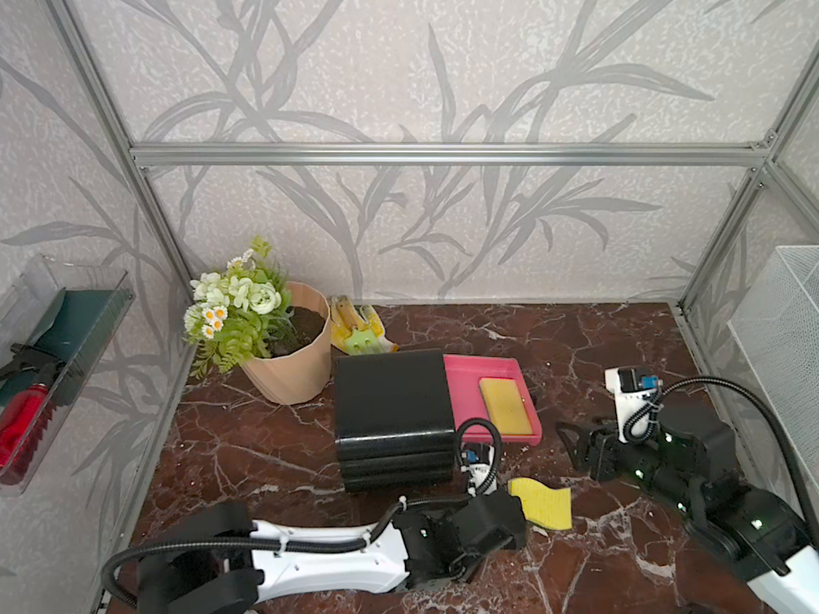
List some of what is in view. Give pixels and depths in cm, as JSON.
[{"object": "green white artificial flowers", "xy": [234, 311], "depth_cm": 81.3}, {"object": "beige flower pot", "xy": [293, 375], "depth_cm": 94.3}, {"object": "dark green trowel", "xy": [70, 333], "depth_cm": 74.1}]
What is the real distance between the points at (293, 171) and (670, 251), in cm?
84.3
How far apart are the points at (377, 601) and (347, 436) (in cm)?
27.0
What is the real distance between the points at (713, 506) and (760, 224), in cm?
74.5
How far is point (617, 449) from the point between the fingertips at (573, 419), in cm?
10.2
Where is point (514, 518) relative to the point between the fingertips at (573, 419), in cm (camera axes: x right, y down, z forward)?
-10.7, 9.7, -13.0
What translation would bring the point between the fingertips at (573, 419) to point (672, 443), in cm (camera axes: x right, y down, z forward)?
4.6, -0.1, -19.1
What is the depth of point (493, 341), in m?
1.164
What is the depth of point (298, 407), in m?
1.047
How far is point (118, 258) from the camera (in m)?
0.971
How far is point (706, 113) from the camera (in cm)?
92.6
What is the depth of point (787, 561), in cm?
47.2
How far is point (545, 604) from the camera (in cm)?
81.3
